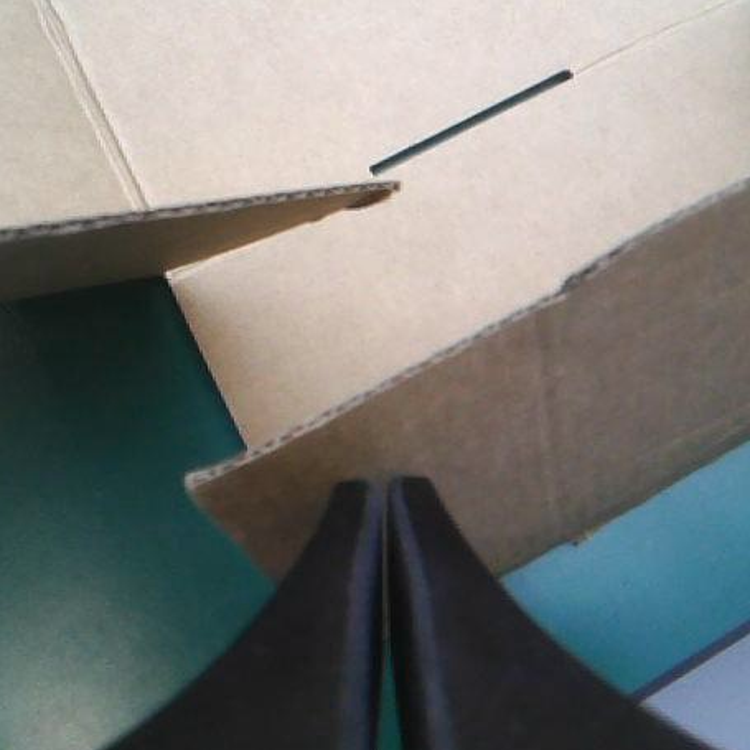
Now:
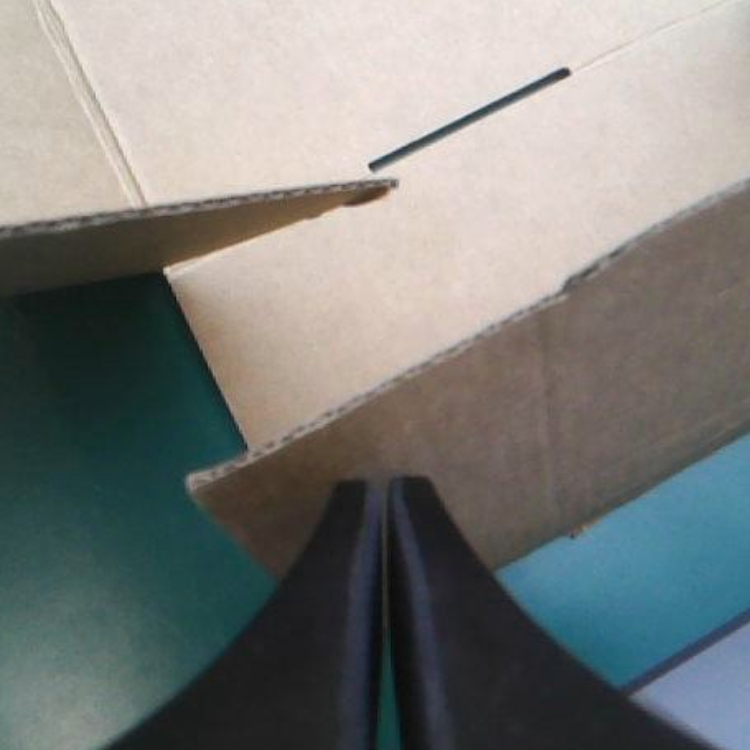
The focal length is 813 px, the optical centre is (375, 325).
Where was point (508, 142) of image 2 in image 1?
[510, 145]
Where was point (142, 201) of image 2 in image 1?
[144, 204]
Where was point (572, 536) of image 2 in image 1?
[576, 543]
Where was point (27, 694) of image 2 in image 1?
[27, 700]
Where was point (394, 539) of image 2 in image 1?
on the gripper
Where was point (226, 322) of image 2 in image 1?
[227, 325]
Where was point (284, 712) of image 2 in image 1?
on the gripper
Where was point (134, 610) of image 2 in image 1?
[135, 615]
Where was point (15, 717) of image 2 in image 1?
[15, 723]
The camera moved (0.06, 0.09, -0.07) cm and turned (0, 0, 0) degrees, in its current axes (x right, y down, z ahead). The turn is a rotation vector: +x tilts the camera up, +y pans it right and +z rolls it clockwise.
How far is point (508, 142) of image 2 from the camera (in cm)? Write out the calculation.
Same point in image 1: (510, 145)
Lens distortion: small
With the camera's turn undone = (510, 145) rotated by (0, 0, 0) degrees = (510, 145)
Parallax in y = 145 − 142 = 3 px, too small to triangulate
Depth by eye ≈ 21.7 cm
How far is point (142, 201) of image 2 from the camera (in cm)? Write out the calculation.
Same point in image 1: (144, 204)
Lens distortion: small
With the camera's turn undone = (144, 204) rotated by (0, 0, 0) degrees = (144, 204)
Parallax in y = 204 − 201 = 3 px, too small to triangulate
Depth by eye ≈ 21.6 cm
